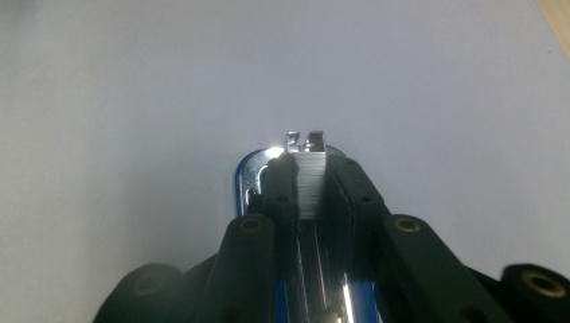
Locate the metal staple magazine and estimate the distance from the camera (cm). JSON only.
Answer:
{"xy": [309, 185], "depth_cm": 9.3}

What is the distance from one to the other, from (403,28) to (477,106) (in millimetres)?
68

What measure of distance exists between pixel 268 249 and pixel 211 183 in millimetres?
89

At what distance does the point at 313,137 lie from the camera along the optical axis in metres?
0.09

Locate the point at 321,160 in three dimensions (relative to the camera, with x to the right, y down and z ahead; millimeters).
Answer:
(12, 0, 92)

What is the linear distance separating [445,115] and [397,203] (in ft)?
0.21

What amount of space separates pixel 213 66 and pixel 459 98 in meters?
0.15

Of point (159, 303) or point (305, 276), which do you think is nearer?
point (159, 303)

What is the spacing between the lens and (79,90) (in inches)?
6.07

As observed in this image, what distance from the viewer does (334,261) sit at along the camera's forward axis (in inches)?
3.35

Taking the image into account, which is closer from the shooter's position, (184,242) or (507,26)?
(184,242)

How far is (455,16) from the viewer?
0.651ft

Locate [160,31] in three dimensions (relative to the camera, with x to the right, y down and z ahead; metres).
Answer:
(-0.073, -0.076, 0.172)

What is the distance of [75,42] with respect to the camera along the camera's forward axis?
164 mm

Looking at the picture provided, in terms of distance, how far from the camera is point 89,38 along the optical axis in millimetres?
166

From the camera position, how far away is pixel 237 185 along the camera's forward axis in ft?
0.46

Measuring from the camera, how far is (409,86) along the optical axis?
0.574 ft

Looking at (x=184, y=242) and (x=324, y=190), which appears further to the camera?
(x=184, y=242)
